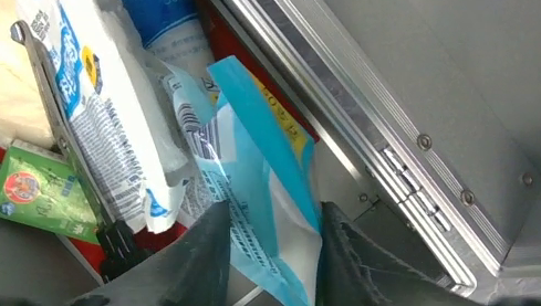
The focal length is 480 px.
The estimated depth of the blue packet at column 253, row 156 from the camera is 13.8 cm.
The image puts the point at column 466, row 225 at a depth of 13.8 cm.
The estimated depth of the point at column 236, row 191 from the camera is 14.1 cm.
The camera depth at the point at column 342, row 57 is 13.5 cm.
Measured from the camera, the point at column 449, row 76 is 14.9 cm away.
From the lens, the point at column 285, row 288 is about 14.7 cm away.
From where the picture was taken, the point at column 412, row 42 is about 14.7 cm away.
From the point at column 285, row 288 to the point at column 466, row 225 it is 5.7 cm.
